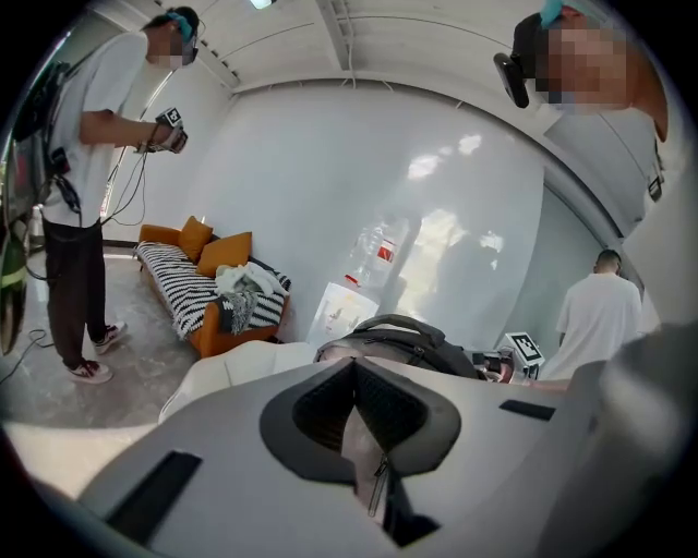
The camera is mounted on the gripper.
When the point at (x=321, y=327) and the point at (x=309, y=172) are compared by distance to the camera, the closer is the point at (x=321, y=327).
A string stretched from the point at (x=441, y=146) to the point at (x=291, y=170) would measure 126 centimeters.
From the viewpoint of this photo, the point at (x=441, y=146) is 100 centimeters away.
